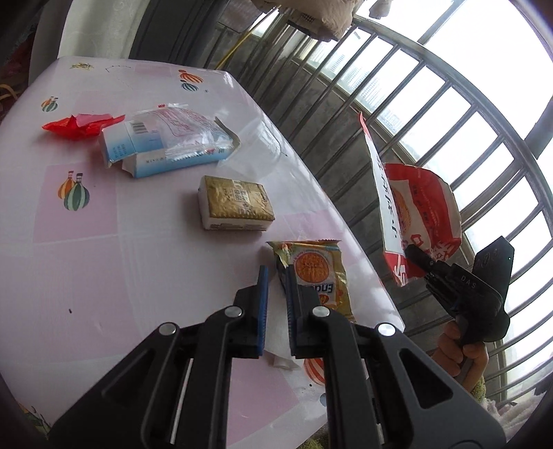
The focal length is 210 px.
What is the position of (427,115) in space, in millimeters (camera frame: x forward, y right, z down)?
(596, 580, -404)

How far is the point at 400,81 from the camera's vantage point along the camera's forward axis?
643mm

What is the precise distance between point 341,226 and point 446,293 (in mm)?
190

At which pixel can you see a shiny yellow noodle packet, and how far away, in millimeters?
[316, 273], 214 millimeters

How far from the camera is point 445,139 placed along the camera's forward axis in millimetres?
550

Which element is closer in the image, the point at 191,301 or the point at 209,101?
the point at 191,301

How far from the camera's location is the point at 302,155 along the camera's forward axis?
1.105 metres

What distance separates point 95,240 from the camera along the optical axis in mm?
127

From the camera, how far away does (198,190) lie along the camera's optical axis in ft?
0.716

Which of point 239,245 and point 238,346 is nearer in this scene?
point 238,346

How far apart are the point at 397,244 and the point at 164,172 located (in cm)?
24.1

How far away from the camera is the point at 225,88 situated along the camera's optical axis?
438 millimetres

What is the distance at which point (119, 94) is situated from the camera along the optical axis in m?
0.233

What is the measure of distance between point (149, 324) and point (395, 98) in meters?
0.999

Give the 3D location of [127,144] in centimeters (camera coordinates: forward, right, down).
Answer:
(16.0, -14.6, -7.4)

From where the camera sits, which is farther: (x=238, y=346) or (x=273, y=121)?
(x=273, y=121)

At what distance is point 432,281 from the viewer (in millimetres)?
193

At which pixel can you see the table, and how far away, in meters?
[104,263], 0.123 meters

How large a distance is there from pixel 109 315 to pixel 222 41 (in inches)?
64.05
